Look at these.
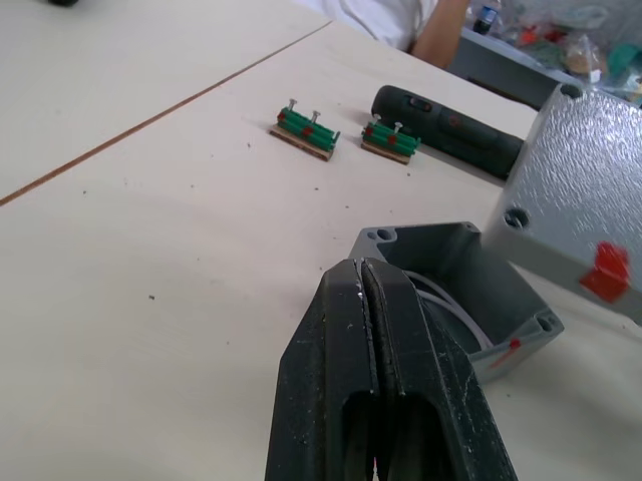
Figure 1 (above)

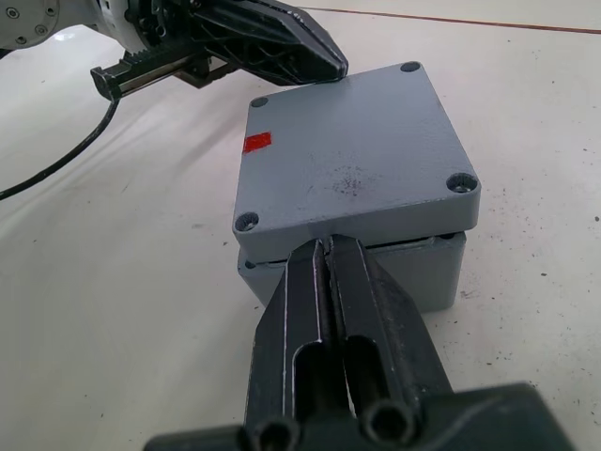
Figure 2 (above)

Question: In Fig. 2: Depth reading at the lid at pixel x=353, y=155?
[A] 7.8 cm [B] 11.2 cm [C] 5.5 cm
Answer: B

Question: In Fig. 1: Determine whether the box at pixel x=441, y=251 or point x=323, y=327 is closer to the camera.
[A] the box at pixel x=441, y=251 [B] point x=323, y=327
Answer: B

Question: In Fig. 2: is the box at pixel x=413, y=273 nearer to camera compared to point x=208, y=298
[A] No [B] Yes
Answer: B

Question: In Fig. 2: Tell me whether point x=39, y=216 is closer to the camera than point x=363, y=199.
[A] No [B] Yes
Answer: A

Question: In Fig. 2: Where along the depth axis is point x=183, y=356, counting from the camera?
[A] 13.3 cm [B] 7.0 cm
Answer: A

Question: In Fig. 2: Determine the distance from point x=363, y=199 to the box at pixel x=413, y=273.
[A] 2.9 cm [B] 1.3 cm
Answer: A

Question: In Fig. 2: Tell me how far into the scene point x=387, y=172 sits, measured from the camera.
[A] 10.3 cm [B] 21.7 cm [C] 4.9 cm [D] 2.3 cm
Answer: A

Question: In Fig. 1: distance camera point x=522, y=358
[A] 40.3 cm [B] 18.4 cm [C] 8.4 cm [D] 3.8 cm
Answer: B

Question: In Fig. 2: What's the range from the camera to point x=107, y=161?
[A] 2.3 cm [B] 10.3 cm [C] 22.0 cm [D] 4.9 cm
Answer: C

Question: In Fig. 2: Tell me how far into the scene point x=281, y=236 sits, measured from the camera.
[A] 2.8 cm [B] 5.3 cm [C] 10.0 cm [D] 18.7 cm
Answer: C

